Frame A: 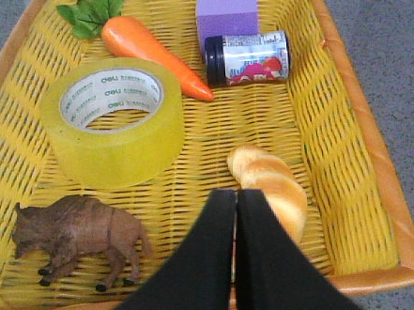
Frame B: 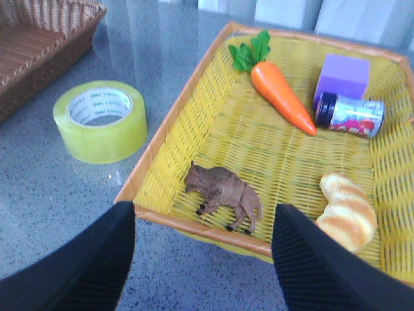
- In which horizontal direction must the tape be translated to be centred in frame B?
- right
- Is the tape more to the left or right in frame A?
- left
